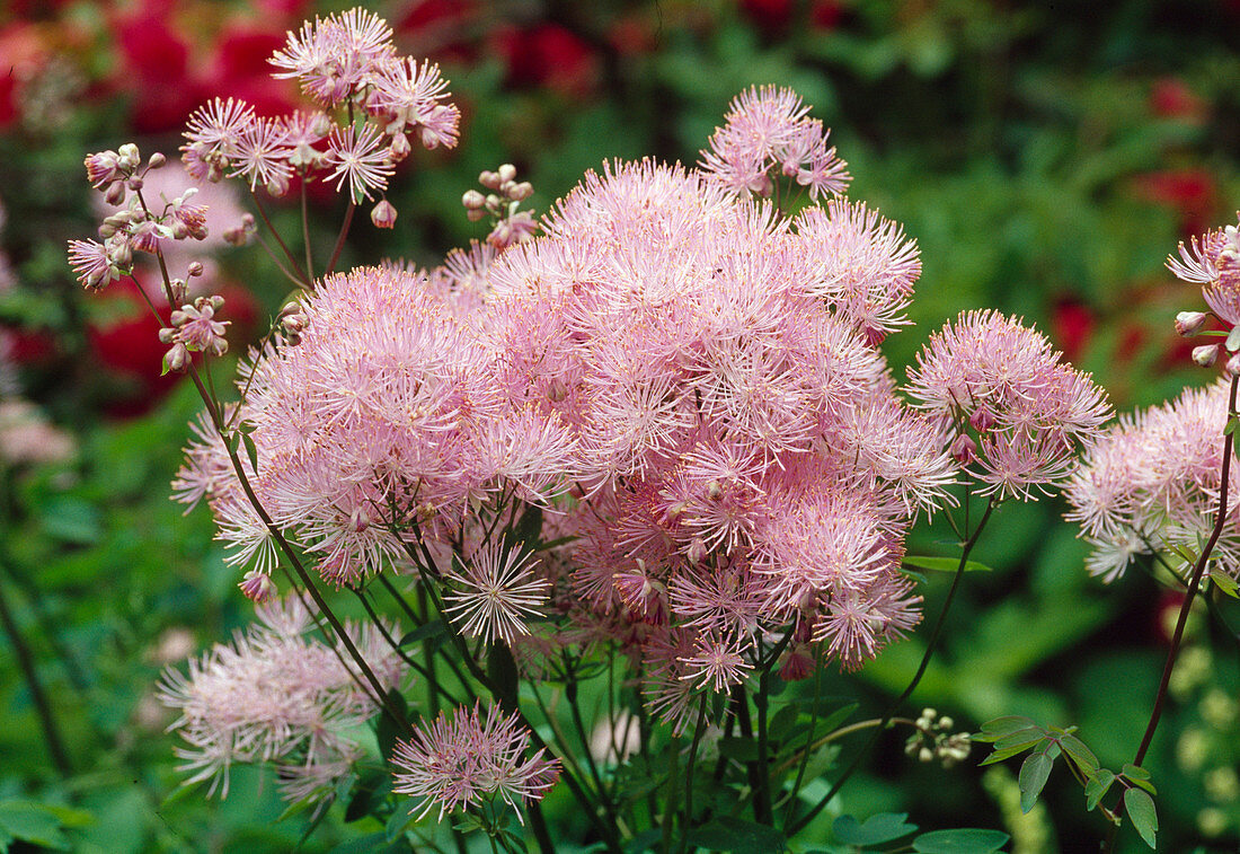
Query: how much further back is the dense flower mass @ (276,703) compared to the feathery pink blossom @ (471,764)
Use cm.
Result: 4.5 centimeters.
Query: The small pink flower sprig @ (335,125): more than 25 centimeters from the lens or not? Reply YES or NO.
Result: YES.
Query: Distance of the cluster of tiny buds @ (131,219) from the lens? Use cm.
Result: 29.3 centimeters.
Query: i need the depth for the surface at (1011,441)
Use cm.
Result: 30.3 centimeters.
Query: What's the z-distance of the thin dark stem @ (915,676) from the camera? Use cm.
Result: 30.9 centimeters.
